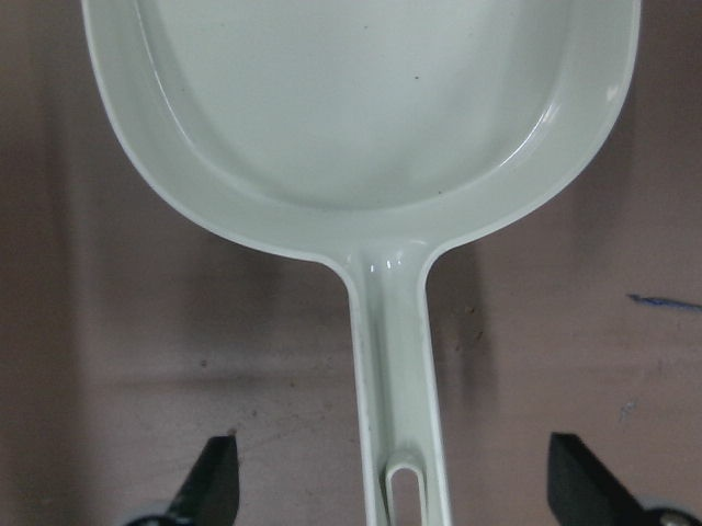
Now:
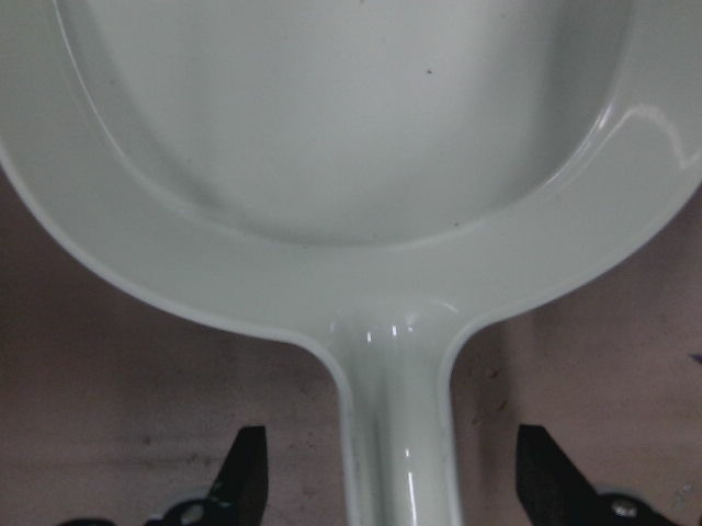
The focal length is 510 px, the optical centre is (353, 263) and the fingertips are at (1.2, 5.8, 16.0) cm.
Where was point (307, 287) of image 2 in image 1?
[327, 235]
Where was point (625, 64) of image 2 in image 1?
[562, 70]
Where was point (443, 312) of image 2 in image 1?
[421, 246]
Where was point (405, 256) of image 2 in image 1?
[400, 215]
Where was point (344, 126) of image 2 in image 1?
[354, 120]
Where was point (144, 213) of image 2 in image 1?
[207, 184]
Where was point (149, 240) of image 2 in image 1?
[213, 202]
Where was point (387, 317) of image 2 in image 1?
[384, 254]
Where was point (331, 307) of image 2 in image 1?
[346, 245]
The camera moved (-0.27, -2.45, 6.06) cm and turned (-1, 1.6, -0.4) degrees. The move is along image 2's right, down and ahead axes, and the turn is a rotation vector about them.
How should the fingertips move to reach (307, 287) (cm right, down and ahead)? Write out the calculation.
Match in image 1: (327, 235)
Lens distortion: small
With the camera's turn undone = (327, 235) rotated by (1, -1.6, 0.4) degrees = (313, 226)
Parallax in y = 226 - 287 = -61 px
Pixels from centre = 226 - 263 = -37 px
Depth = (focal length * move down - pixels from centre * move ahead) / parallax = (510 * (-2.45) - (-37) * 6.06) / (-61) = (-1249.5 - (-224.22)) / (-61) = -1025.28 / (-61) = 16.8 cm
Right of the camera = (x - centre x) * depth / focal length = (307 - 353) * 16.8 / 510 = -1.5 cm
Down from the camera = (y - centre y) * depth / focal length = (287 - 263) * 16.8 / 510 = 0.8 cm
Offset = (right, down, depth) - fingertips = (-1.5, 0.8, 16.8) - (1.2, 5.8, 16.0) = (-2.7, -5.0, 0.8) cm
Would closing now pinch that exact spot? no
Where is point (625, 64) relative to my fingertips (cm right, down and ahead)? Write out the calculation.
Match in image 1: (562, 70)
Lens distortion: small
With the camera's turn undone = (562, 70) rotated by (1, -1.6, 0.4) degrees = (548, 63)
Parallax in x = 548 - 625 = -77 px
Pixels from centre = 548 - 353 = 195 px
Depth = (focal length * move right - pixels from centre * move ahead) / parallax = (510 * (-0.27) - 195 * 6.06) / (-77) = (-137.7 - 1181.7) / (-77) = -1319.4 / (-77) = 17.1 cm
Right of the camera = (x - centre x) * depth / focal length = (625 - 353) * 17.1 / 510 = 9.1 cm
Down from the camera = (y - centre y) * depth / focal length = (64 - 263) * 17.1 / 510 = -6.7 cm
Offset = (right, down, depth) - fingertips = (9.1, -6.7, 17.1) - (1.2, 5.8, 16.0) = (7.9, -12.5, 1.1) cm
Would closing now pinch that exact spot? no
